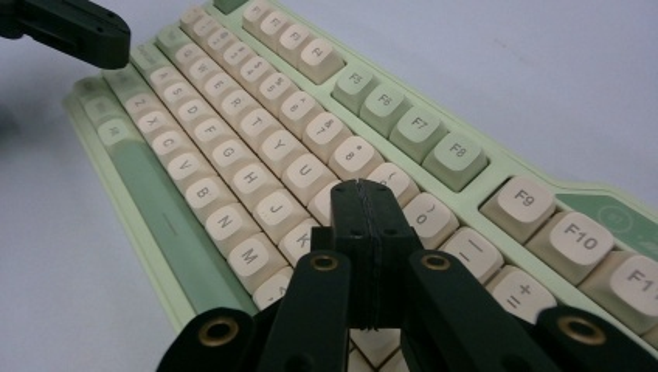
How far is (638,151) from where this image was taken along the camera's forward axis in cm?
15.7

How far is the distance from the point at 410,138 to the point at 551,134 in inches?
3.41

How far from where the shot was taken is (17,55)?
27.8 cm

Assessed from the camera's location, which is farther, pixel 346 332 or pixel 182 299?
pixel 182 299

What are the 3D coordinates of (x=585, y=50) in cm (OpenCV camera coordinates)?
(14.9, -7.8, 19.3)

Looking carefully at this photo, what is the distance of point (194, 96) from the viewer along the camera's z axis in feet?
0.580

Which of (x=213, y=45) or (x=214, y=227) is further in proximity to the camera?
(x=213, y=45)

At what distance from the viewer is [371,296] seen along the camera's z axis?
0.250ft

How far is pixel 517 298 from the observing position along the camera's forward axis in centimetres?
10.1

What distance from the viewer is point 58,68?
0.260 metres

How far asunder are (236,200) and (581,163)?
0.523 ft

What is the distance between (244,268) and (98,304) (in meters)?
0.086

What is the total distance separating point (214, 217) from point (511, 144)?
0.145 m

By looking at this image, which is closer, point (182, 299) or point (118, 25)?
point (182, 299)

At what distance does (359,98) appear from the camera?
0.151 metres

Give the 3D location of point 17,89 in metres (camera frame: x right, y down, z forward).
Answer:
(-0.234, -0.073, 0.253)

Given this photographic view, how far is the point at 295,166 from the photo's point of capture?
0.466ft

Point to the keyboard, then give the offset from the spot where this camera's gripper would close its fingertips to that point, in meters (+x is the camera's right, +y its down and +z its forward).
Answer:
[256, 130], offset (-0.042, -0.032, 0.043)
